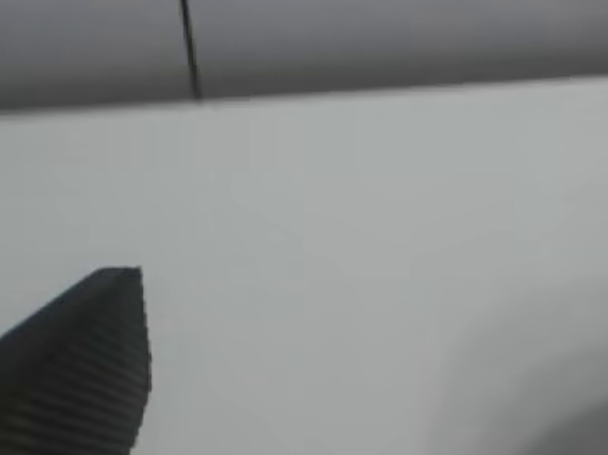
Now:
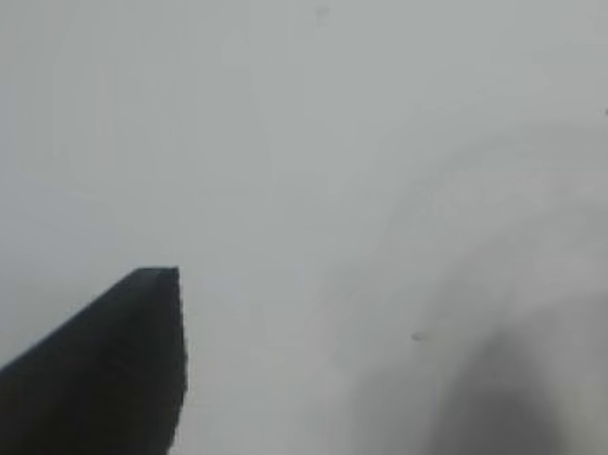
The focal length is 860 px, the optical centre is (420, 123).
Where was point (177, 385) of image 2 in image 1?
on the gripper
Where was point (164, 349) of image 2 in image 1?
on the gripper
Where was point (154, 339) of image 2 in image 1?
on the gripper
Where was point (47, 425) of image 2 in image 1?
on the gripper
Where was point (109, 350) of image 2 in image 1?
on the gripper
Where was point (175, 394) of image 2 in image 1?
on the gripper
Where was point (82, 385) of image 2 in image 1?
on the gripper
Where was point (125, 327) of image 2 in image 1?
on the gripper
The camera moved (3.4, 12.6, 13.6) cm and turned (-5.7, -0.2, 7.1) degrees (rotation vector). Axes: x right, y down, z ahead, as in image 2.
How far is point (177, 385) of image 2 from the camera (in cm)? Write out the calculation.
Match in image 1: it moves with the camera, so can't triangulate
Depth ≈ 12.0 cm
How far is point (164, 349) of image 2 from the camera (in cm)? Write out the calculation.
Match in image 1: it moves with the camera, so can't triangulate
Depth ≈ 11.4 cm
